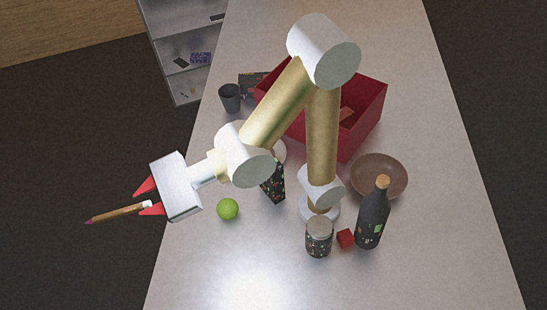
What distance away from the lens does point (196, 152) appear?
134.2cm

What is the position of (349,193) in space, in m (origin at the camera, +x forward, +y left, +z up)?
(1.193, -0.247, -0.124)

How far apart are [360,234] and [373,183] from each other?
23.7cm

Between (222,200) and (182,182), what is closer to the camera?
(182,182)

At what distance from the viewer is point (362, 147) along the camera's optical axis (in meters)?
1.308

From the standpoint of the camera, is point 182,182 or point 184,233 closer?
point 182,182

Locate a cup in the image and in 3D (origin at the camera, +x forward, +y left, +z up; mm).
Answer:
(232, 103), at (1395, 155, 196)

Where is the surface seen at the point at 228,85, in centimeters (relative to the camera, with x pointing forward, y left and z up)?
(142.7, 17.6, 26.8)

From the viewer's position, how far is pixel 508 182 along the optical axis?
89.10 inches

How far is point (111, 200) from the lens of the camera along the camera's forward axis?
93.19 inches

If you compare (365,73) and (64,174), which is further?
(64,174)

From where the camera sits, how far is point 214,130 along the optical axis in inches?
55.37

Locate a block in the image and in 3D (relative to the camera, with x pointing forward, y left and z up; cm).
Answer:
[345, 237], at (105.6, -20.6, -23.7)

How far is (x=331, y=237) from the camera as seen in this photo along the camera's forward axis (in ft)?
3.245

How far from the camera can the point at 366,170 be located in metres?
1.235

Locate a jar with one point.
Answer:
(318,236)

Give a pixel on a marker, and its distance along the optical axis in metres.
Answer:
(119, 212), 0.766 metres

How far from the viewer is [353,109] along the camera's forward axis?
4.671ft

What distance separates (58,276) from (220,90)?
1514 millimetres

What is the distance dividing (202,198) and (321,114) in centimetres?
59.8

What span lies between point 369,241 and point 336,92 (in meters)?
0.486
